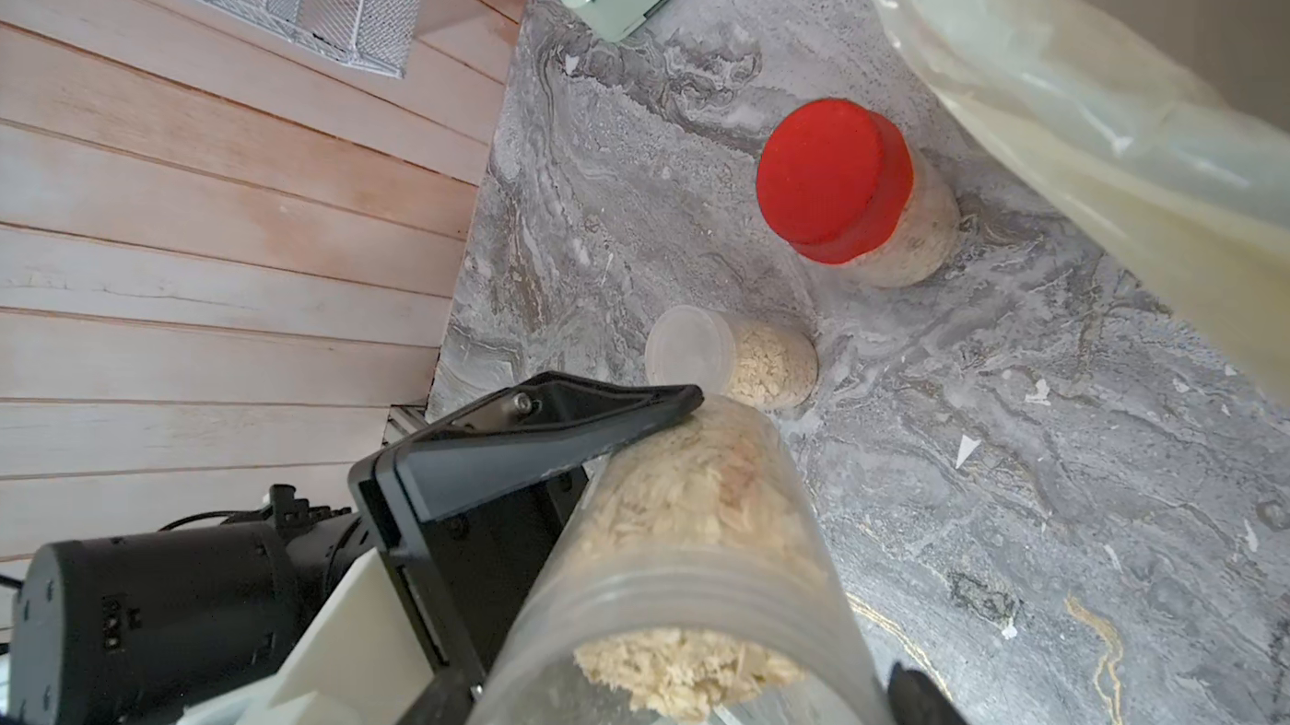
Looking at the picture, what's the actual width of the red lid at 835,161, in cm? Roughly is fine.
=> 7 cm.
